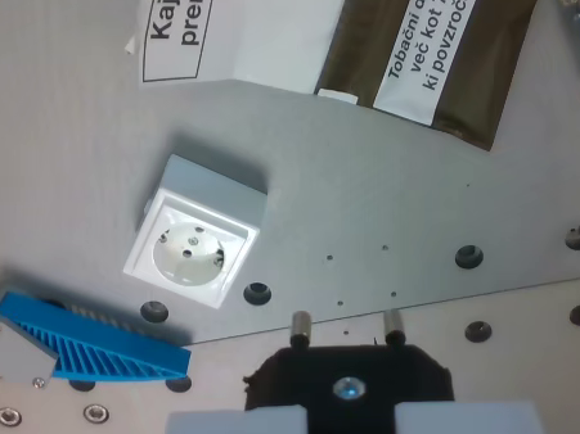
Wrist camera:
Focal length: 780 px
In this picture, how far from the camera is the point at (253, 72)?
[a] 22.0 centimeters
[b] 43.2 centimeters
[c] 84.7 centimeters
b

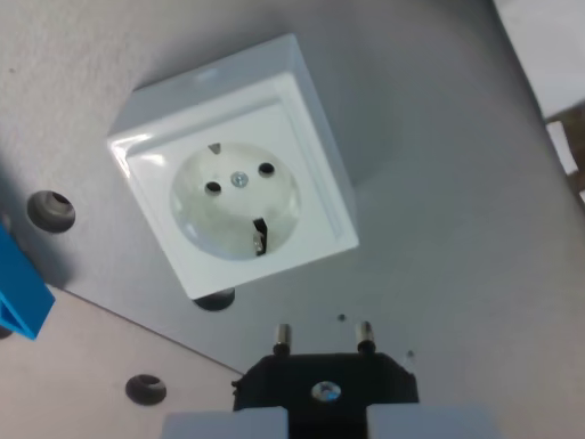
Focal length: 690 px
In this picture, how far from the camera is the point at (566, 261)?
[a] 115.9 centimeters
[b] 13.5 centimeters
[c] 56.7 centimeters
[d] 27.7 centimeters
d

